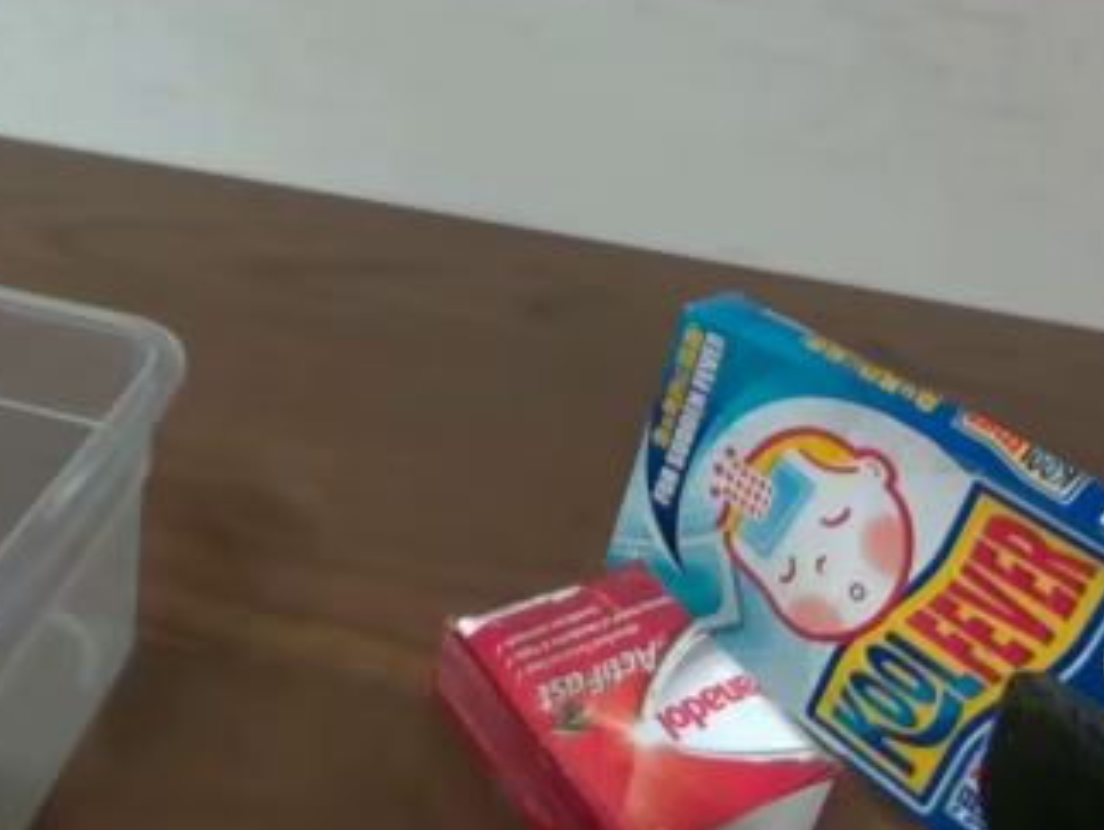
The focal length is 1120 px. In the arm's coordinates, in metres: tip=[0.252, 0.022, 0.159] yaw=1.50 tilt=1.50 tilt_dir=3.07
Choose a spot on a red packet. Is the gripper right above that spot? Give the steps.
Red packet: at (660, 769)
Going straight down, the gripper lands: below the image
Error right in the image ~ 0.065 m
Error up in the image ~ 0.121 m
Image right, in the arm's axes = (cos(yaw), sin(yaw)) = (cos(1.50), sin(1.50)) = (0.071, 0.997)
Image up, in the arm's axes = (-sin(yaw), cos(yaw)) = (-0.997, 0.071)
Move = error right * image right + error up * image up = 0.065 * (0.071, 0.997) + 0.121 * (-0.997, 0.071) = (-0.116, 0.073) m
Target = tip + move = (0.252, 0.022) + (-0.116, 0.073) = (0.136, 0.095) m
Length of the move = sqrt((-0.116)**2 + 0.073**2) = 0.137 m
Lined up (within 0.02 m)? 0.137 >= 0.02, so no
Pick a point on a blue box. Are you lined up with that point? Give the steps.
Blue box: at (903, 560)
Going straight down, the gripper lands: below the image
Error right in the image ~ 0.133 m
Error up in the image ~ 0.169 m
Image right, in the arm's axes = (cos(yaw), sin(yaw)) = (cos(1.50), sin(1.50)) = (0.071, 0.997)
Image up, in the arm's axes = (-sin(yaw), cos(yaw)) = (-0.997, 0.071)
Move = error right * image right + error up * image up = 0.133 * (0.071, 0.997) + 0.169 * (-0.997, 0.071) = (-0.159, 0.145) m
Target = tip + move = (0.252, 0.022) + (-0.159, 0.145) = (0.093, 0.167) m
Length of the move = sqrt((-0.159)**2 + 0.145**2) = 0.215 m
Lined up (within 0.02 m)? 0.215 >= 0.02, so no
